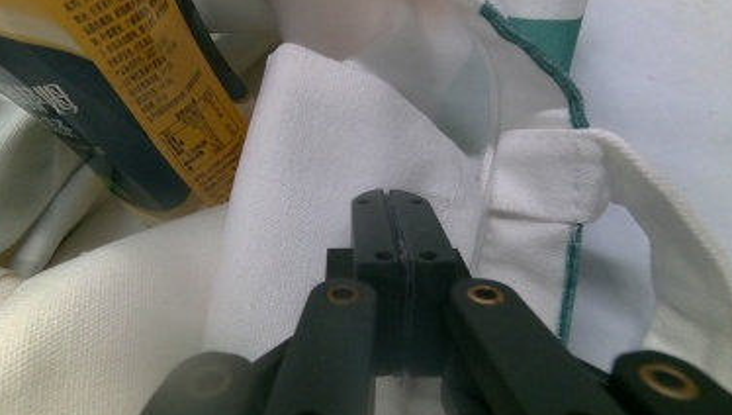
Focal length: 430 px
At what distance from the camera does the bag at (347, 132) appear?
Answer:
9.8 cm
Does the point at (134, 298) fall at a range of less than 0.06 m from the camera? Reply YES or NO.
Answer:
NO
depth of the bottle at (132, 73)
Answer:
9.2 cm
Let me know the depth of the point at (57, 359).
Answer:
9.1 cm
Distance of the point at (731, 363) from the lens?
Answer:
9.7 cm
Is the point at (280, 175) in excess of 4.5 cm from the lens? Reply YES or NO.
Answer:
YES
